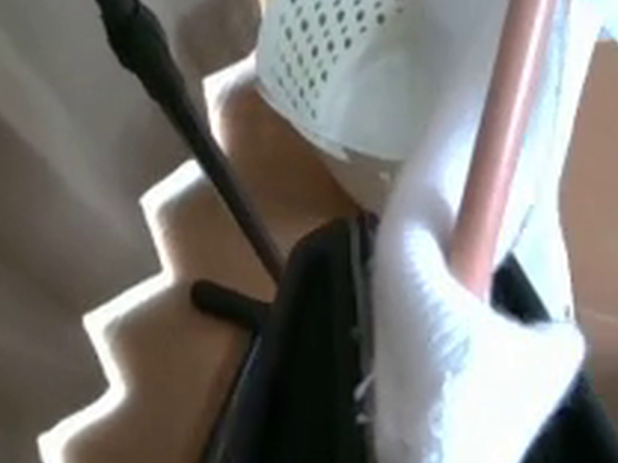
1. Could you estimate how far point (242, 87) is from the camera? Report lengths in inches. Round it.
About 60 inches.
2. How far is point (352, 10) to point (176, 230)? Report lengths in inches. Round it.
About 16 inches.
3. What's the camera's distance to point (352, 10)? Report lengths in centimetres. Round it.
About 136 centimetres.
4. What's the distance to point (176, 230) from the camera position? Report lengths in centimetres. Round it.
About 146 centimetres.
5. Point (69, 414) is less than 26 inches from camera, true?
No.
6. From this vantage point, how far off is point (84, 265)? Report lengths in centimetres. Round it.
About 123 centimetres.
